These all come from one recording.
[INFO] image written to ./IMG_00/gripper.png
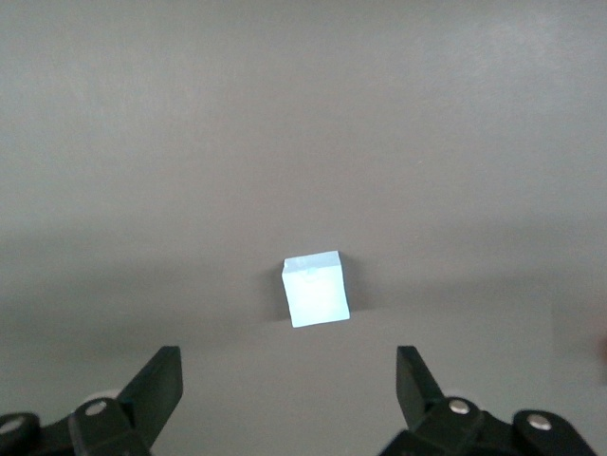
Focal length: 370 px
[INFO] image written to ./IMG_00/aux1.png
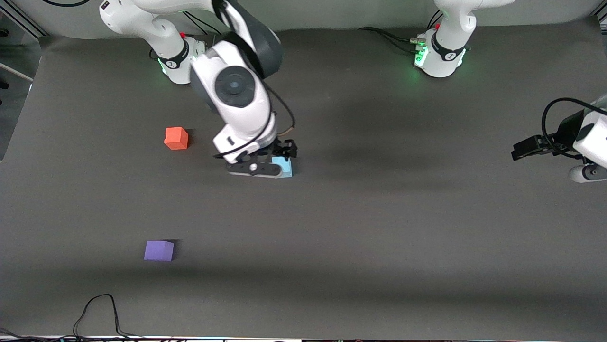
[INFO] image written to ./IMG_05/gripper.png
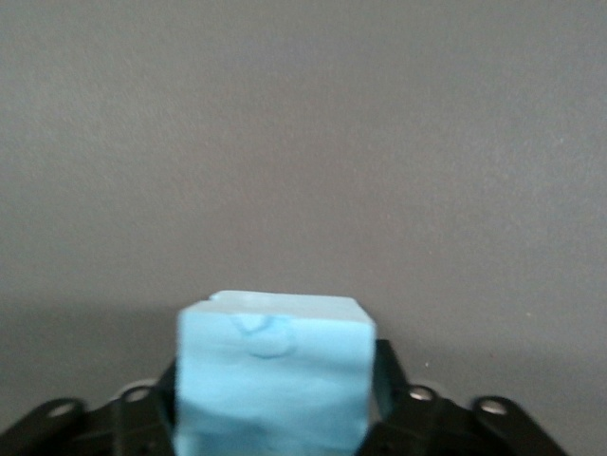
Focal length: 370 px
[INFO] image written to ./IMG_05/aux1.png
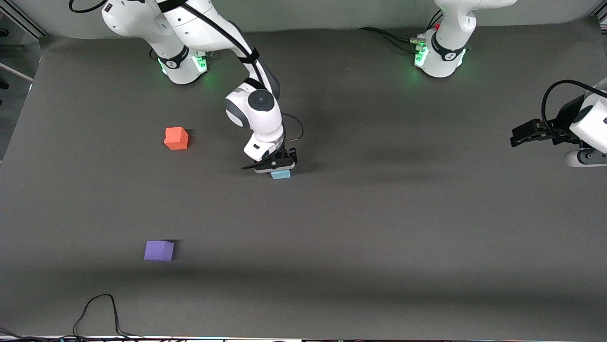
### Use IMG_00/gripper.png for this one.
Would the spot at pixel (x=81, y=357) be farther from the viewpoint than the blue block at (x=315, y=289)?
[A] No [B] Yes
[B] Yes

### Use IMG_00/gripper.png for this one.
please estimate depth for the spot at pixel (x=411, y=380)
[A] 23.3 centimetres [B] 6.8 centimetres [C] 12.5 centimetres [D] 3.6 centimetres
[C] 12.5 centimetres

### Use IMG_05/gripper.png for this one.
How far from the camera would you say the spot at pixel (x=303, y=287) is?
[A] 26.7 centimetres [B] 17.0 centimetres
[B] 17.0 centimetres

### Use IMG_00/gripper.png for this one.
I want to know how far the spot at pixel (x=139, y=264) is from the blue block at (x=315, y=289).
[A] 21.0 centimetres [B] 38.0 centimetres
[A] 21.0 centimetres

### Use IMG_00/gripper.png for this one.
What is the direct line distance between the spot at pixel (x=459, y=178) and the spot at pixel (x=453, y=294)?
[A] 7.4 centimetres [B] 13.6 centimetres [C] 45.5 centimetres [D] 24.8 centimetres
[B] 13.6 centimetres

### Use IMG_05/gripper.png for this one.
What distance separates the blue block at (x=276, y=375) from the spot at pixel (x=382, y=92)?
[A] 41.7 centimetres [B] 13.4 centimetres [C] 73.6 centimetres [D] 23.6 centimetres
[B] 13.4 centimetres

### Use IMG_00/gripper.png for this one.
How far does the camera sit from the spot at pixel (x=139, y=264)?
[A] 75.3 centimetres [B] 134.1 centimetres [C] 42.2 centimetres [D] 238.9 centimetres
[C] 42.2 centimetres

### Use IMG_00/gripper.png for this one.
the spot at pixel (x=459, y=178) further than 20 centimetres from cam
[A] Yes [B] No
[A] Yes

